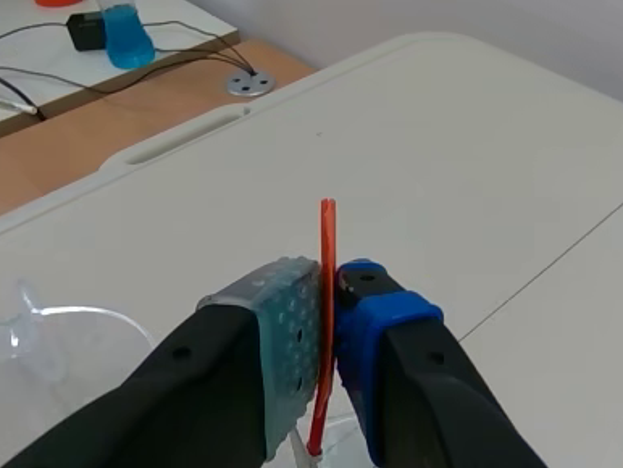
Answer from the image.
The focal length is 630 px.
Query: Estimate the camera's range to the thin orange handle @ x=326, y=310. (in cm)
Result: Its depth is about 12.6 centimetres.
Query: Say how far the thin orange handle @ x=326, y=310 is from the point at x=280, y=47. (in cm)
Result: I get 97.8 centimetres.
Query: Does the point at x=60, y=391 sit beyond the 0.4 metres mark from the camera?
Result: No
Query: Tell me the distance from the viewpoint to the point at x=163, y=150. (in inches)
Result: Around 19.4 inches.
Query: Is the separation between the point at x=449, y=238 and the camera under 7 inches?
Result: No
